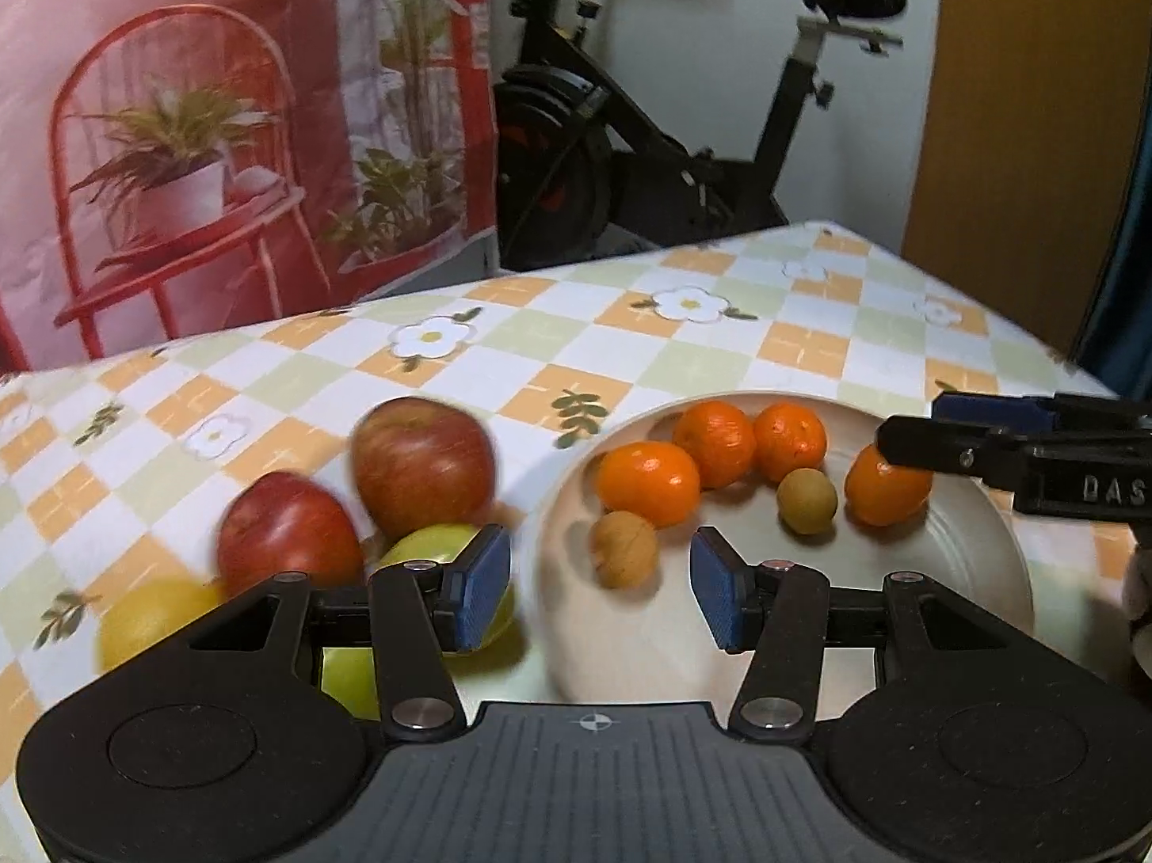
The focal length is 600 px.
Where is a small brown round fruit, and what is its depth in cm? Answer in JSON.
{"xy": [623, 541], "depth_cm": 21.4}
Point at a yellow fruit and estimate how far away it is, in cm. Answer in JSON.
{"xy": [153, 609], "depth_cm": 14.8}
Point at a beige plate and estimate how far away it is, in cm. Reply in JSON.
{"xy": [632, 644], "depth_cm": 20.1}
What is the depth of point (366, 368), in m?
0.36
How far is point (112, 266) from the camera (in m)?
0.59
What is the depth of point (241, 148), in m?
0.71
